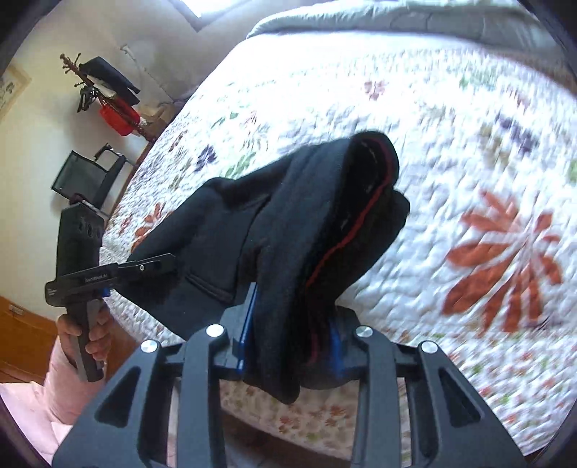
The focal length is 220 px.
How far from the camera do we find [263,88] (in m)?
0.54

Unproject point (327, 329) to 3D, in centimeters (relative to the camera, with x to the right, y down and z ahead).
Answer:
(1.6, 3.9, 8.8)

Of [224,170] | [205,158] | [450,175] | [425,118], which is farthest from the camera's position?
[205,158]

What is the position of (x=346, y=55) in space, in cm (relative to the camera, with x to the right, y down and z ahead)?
(15.8, -50.9, 45.2)

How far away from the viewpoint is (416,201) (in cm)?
20.8

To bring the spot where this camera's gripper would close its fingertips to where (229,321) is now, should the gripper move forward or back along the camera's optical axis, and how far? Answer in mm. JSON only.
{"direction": "back", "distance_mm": 39}

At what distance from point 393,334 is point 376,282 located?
2.17 inches

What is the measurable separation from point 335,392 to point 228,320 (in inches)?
6.10

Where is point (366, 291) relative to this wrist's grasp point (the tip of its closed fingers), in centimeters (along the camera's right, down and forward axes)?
(7.5, 1.8, 7.8)

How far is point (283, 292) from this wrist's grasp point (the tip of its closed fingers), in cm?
3.3

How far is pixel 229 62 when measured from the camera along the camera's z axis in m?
0.90

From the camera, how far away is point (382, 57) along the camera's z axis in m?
0.38

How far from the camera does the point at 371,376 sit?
5.7 cm

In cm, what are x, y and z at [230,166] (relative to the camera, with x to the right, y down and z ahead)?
(-11.2, -13.2, 39.1)

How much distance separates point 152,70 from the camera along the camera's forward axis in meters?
1.62

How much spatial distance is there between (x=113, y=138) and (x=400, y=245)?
8.180 ft

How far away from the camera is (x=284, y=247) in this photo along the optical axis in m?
0.11

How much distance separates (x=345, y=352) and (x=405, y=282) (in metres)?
0.15

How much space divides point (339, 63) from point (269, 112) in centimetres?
25.0

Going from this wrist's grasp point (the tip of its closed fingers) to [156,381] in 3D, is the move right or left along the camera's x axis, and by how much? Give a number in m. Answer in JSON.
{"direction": "left", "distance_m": 0.046}

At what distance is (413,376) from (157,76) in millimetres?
3006

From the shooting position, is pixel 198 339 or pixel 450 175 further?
pixel 450 175

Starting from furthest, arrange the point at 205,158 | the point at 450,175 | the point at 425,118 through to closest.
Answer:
1. the point at 205,158
2. the point at 425,118
3. the point at 450,175

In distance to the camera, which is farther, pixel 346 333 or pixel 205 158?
pixel 205 158

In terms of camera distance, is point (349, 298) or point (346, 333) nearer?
point (346, 333)

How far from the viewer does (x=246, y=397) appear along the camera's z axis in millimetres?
204

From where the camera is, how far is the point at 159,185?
508mm
